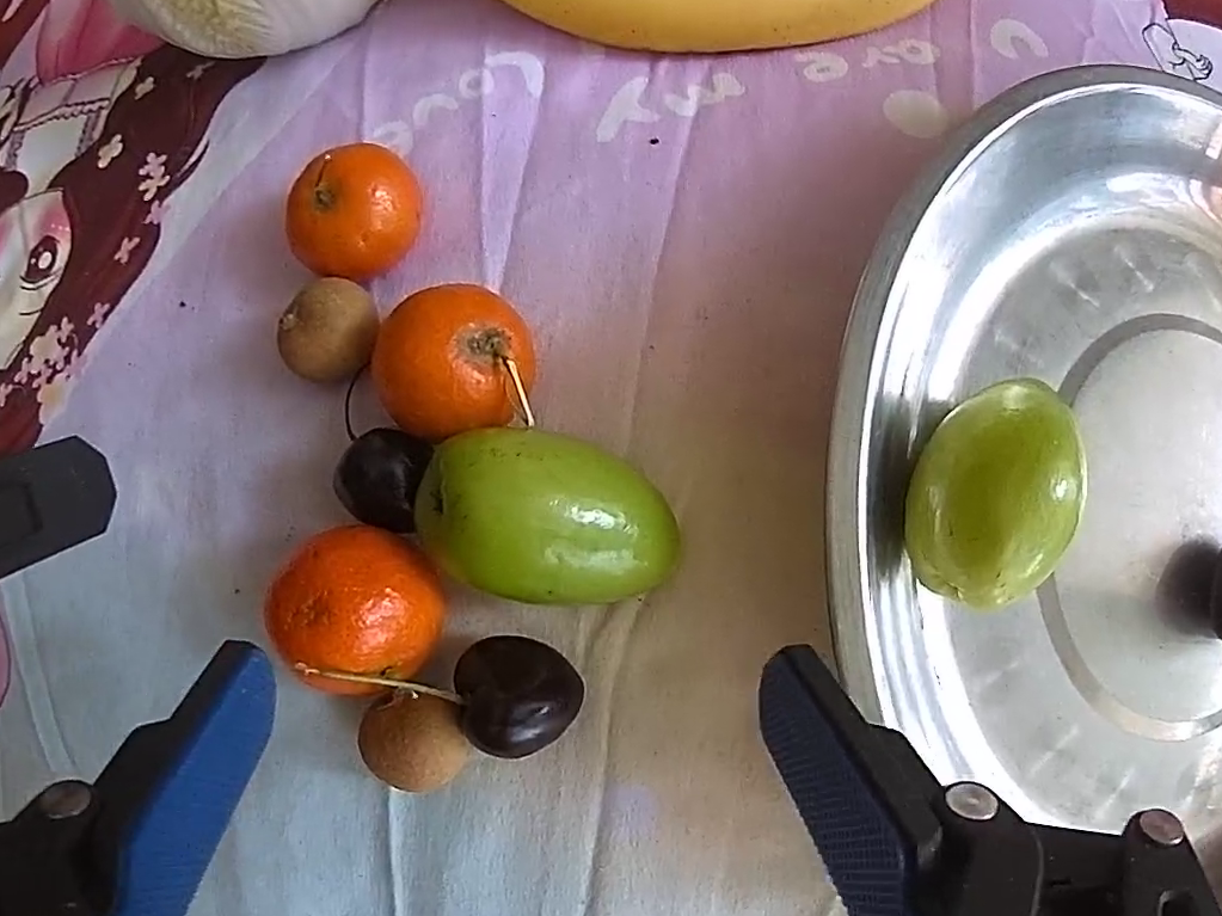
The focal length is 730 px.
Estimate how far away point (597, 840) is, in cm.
15.2
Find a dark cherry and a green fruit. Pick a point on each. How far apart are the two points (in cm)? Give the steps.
Dark cherry: at (520, 688), depth: about 15.1 cm
Green fruit: at (527, 515), depth: about 14.2 cm
Gap in the image plane: about 3.8 cm
Depth gap = 15.1 - 14.2 = 0.9 cm
Total distance = sqrt(gap in the image plane^2 + depth gap^2) = sqrt(3.8^2 + 0.9^2) = 3.9 cm
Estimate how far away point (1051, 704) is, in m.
0.14
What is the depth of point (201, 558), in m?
0.19
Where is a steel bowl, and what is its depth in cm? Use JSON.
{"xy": [1117, 240], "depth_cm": 14.6}
